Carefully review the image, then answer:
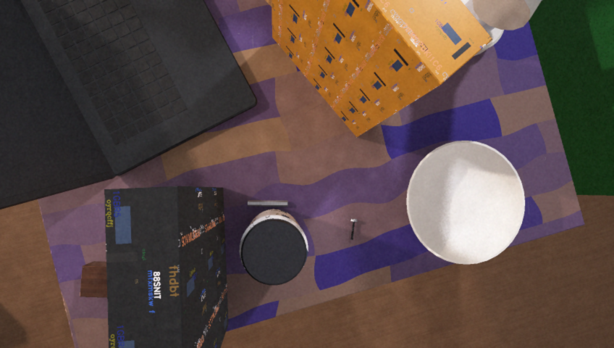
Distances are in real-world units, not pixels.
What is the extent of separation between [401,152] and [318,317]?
1014 mm

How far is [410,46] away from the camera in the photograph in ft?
0.93

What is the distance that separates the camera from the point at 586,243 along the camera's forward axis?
151.9 centimetres

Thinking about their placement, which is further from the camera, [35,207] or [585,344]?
[585,344]

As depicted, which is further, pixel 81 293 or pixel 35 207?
pixel 35 207

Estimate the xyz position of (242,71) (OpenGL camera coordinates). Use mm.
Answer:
(-95, 150, -556)

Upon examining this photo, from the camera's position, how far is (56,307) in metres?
1.34

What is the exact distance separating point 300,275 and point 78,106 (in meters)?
0.40

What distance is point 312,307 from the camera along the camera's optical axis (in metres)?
1.42

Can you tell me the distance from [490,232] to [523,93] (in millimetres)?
228

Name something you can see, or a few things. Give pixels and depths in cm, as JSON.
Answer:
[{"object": "box", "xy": [376, 51], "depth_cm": 33.2}, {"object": "bowl", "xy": [465, 202], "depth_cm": 58.4}, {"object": "jar", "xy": [274, 248], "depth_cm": 41.0}]

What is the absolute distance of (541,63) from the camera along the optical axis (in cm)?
87.9

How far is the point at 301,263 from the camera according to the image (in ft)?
1.35

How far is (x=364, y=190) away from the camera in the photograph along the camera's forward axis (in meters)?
0.57

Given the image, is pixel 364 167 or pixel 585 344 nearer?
pixel 364 167

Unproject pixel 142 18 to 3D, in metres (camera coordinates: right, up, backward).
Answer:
(-0.237, 0.223, -0.545)

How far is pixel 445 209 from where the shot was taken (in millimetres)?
581

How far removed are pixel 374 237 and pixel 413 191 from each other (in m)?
0.09
